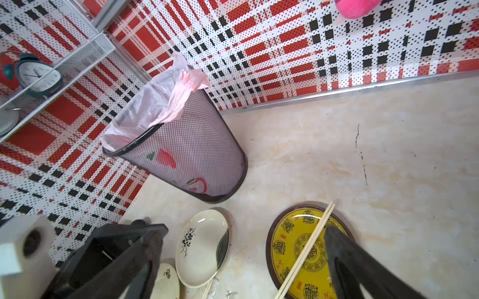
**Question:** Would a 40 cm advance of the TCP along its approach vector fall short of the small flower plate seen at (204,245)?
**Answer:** No.

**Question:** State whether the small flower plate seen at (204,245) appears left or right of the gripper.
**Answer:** Left.

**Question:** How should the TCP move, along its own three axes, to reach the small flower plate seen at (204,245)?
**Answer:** Left: 9.1 cm / down: 29.3 cm / forward: 20.1 cm.

